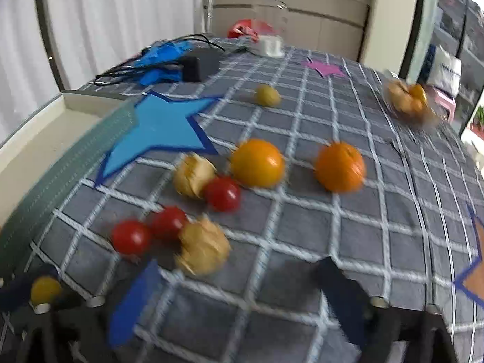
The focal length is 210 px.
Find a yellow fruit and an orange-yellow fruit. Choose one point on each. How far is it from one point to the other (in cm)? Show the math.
Yellow fruit: at (256, 163), depth ≈ 13.1 cm
Orange-yellow fruit: at (341, 171), depth ≈ 13.0 cm
Gap across the image ≈ 5.8 cm
Depth gap = 13.1 - 13.0 = 0.1 cm
Total distance = √(gap across the image² + depth gap²) = √(5.8² + 0.1²) = 5.8 cm
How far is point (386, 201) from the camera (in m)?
0.142
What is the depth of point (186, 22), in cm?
104.6
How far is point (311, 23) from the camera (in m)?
0.969
